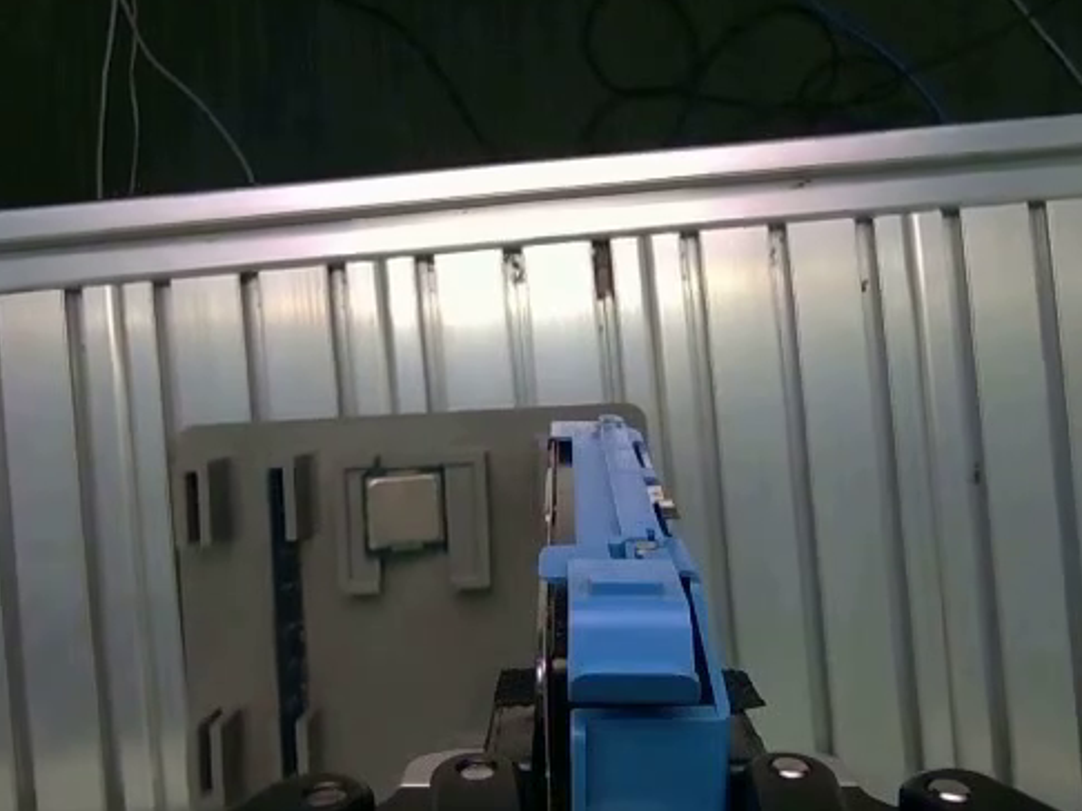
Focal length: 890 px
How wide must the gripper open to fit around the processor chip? Somewhere near 1.3 in.
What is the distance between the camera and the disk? Close to 4.8 in.
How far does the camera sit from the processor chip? It's roughly 14.9 in from the lens.
